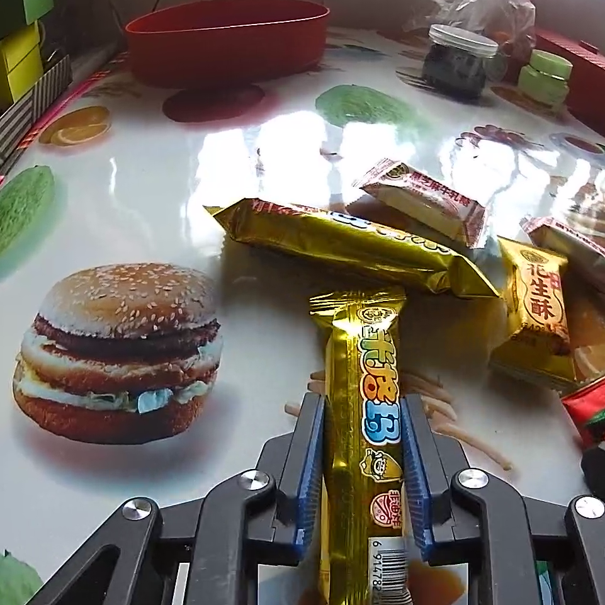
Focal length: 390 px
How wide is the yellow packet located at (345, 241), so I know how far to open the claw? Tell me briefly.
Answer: Somewhere near 21 millimetres.
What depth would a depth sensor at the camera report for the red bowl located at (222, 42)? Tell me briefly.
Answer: Maybe 245 millimetres.
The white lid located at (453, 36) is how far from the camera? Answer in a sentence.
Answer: I'd estimate 289 millimetres.
